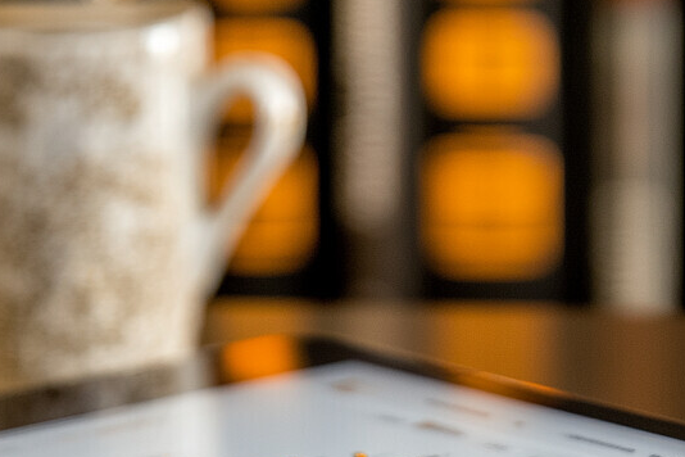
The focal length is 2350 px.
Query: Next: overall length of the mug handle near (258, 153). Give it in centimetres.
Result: It's about 6.6cm long.
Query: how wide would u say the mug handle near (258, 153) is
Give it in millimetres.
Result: My estimate is 26mm.
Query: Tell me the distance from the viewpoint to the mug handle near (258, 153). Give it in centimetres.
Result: Around 64.8cm.
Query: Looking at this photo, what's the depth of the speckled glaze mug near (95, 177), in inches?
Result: Approximately 24.0in.
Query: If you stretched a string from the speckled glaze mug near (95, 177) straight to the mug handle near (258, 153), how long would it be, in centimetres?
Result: Estimated: 5.8cm.
